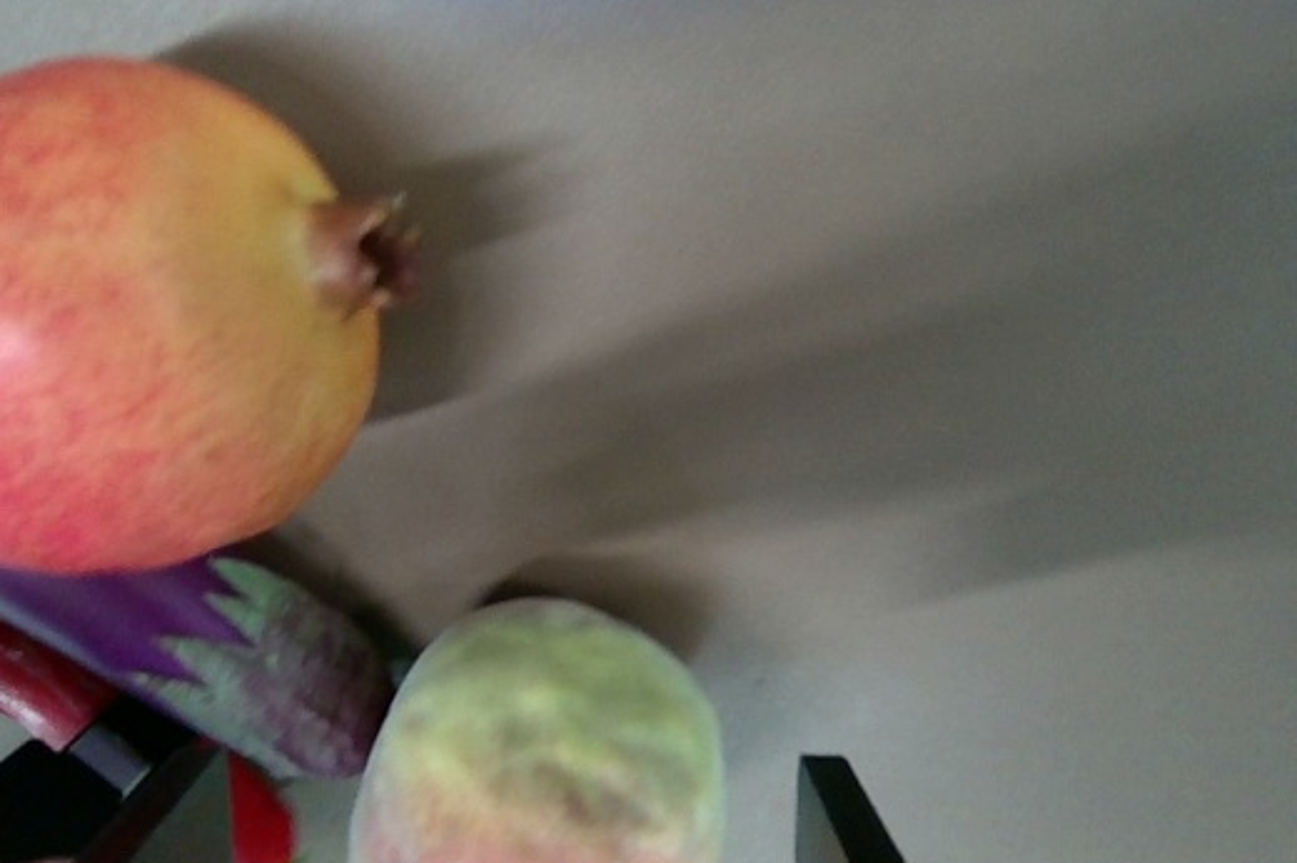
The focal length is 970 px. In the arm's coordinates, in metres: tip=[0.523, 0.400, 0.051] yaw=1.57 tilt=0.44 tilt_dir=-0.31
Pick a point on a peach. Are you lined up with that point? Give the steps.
Peach: at (537, 821)
Going straight down, the gripper lands at: (528, 742)
Error right in the image ≈ 0.002 m
Error up in the image ≈ -0.008 m
Image right, in the arm's axes = (cos(yaw), sin(yaw)) = (cos(1.57), sin(1.57)) = (0.001, 1.000)
Image up, in the arm's axes = (-sin(yaw), cos(yaw)) = (-1.000, 0.001)
Move = error right × image right + error up × image up = 0.002 × (0.001, 1.000) + (-0.008) × (-1.000, 0.001) = (0.008, 0.002) m
New position = tip + move = (0.523, 0.400) + (0.008, 0.002) = (0.531, 0.402) m
Length of the move = √(0.008² + 0.002²) = 0.008 m
Lined up (within 0.02 m)? 0.008 < 0.02, so yes
